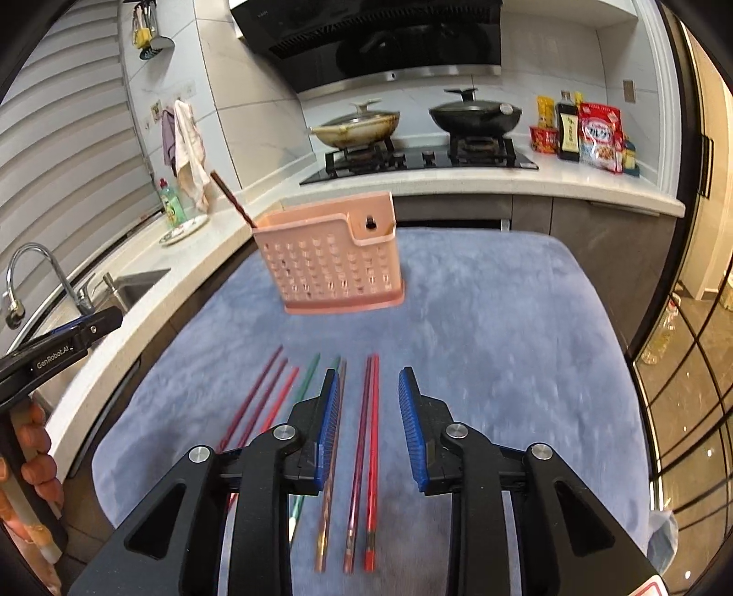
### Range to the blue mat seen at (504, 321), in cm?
Close to 33.6cm.

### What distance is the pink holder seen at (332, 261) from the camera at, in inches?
Its depth is about 14.0in.

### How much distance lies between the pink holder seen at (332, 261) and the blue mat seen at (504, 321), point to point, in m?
~0.234m

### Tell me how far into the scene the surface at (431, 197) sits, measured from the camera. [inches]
I'd estimate 27.7in.

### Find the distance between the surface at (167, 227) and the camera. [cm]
That's 94.1cm.

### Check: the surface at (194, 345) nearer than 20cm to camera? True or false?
false

